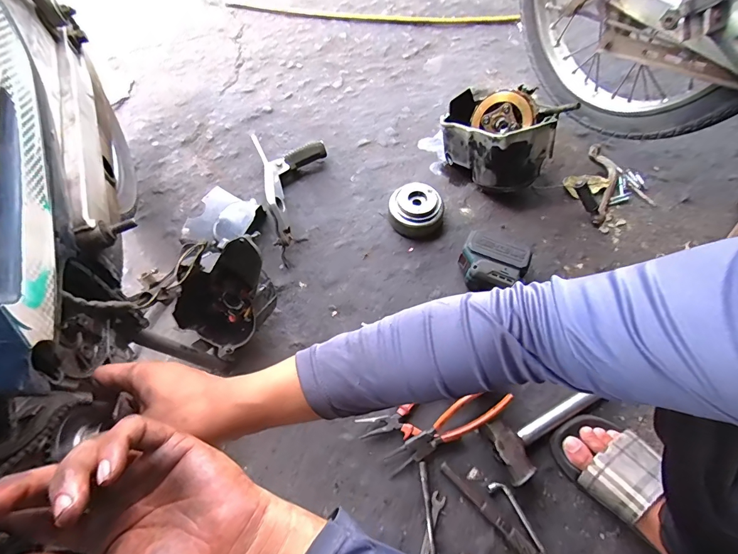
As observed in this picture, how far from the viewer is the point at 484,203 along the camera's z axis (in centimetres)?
75.4

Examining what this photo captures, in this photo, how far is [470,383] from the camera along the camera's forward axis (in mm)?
280

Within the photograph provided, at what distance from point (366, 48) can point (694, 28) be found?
79.1 centimetres

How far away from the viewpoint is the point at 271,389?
0.912 feet

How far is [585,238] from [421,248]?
0.327 metres

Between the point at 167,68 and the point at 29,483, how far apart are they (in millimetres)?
1118

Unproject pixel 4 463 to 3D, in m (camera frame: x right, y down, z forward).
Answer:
(-0.224, 0.115, 0.222)

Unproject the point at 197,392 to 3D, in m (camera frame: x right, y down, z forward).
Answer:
(-0.132, 0.089, 0.279)

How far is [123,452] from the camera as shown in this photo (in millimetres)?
200

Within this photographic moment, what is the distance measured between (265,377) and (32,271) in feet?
0.553

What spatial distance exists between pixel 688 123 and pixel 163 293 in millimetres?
832

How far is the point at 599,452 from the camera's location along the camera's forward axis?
51.4 cm

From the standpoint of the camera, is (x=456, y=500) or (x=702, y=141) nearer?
(x=456, y=500)

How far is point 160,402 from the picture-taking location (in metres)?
0.270

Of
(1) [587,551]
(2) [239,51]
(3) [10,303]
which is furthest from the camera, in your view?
(2) [239,51]

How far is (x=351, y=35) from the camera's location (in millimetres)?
1042

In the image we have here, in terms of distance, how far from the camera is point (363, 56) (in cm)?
101.3

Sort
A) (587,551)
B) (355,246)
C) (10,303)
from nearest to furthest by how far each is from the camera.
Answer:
(10,303) → (587,551) → (355,246)

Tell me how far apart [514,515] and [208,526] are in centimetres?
47.7

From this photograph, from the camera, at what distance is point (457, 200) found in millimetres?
760

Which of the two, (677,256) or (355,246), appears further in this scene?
(355,246)

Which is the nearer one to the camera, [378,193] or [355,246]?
[355,246]

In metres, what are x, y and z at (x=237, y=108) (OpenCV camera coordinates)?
(-0.329, -0.420, 0.905)
